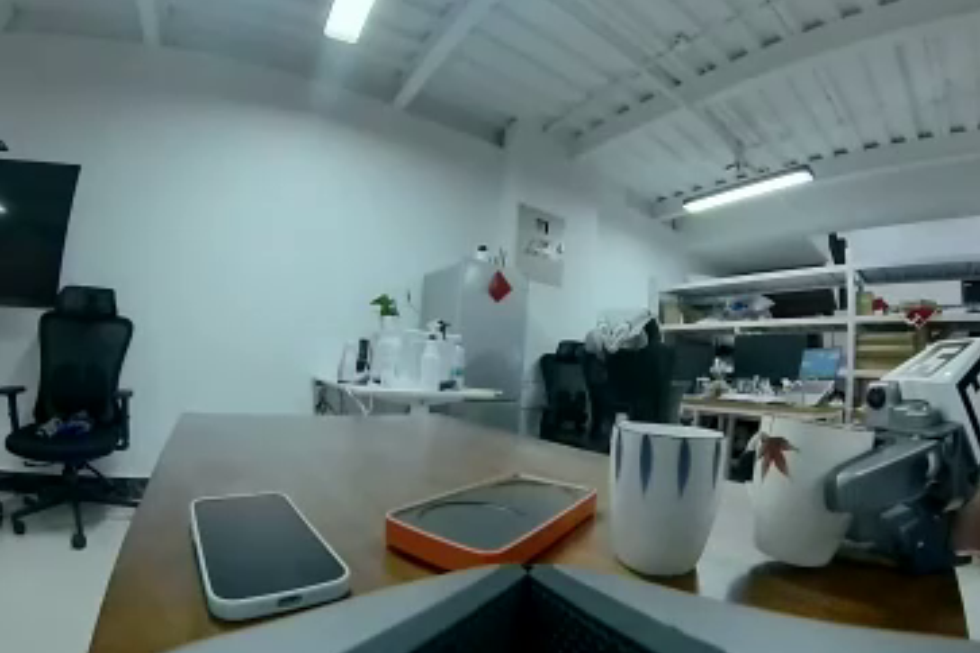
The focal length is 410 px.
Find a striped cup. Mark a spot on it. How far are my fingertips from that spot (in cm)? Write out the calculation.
Where the fingertips would meet: at (542, 560), depth ≈ 11.0 cm
Striped cup: at (668, 497), depth ≈ 24.4 cm
Forward = object depth − fingertip depth = 24.4 − 11.0 = 13.4 cm
Right of the fingertips ≈ 9.0 cm
Down from the fingertips ≈ 2.6 cm
Total distance = √(forward² + right² + down²) = √(13.4² + 9.0² + 2.6²) = 16.3 cm
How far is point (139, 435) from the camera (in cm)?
183.3
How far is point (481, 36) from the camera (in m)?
2.173
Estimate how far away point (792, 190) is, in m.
3.592
